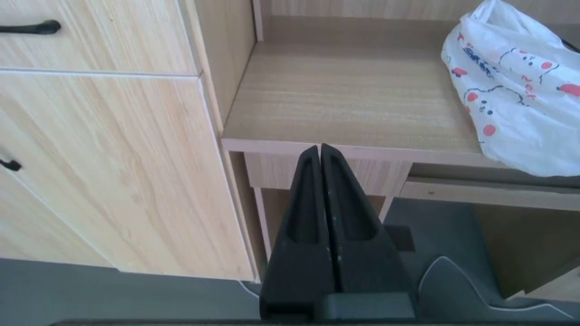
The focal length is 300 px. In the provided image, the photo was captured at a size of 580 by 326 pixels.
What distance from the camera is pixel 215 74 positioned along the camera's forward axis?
0.426 meters

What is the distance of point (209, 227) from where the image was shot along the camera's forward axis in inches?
26.91

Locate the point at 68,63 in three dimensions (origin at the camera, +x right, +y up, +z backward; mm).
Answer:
(-294, 141, -385)

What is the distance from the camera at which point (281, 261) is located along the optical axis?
73mm

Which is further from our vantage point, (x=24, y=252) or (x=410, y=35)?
(x=24, y=252)

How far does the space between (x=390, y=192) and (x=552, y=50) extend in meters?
0.317

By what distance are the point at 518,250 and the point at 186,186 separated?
1023 mm

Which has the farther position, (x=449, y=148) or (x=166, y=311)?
(x=166, y=311)

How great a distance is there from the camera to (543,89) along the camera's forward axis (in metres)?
0.407

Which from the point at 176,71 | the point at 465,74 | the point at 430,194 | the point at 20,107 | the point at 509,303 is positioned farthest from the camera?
the point at 509,303

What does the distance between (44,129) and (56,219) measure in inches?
12.74

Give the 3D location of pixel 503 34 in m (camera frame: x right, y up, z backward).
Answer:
(0.335, 0.216, -0.466)

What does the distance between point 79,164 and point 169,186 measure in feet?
0.528

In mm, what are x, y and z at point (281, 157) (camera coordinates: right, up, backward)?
(-17, 23, -508)

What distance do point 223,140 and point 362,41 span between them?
408 millimetres

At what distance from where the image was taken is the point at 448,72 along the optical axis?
590mm

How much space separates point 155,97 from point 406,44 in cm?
53.9

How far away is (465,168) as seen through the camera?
0.539 meters

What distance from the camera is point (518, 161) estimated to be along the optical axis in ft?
1.399

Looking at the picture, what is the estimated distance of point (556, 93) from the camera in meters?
0.396

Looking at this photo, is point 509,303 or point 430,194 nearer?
point 430,194

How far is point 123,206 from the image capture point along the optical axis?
0.632 metres

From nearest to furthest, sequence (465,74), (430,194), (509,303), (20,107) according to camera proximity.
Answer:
(20,107), (465,74), (430,194), (509,303)
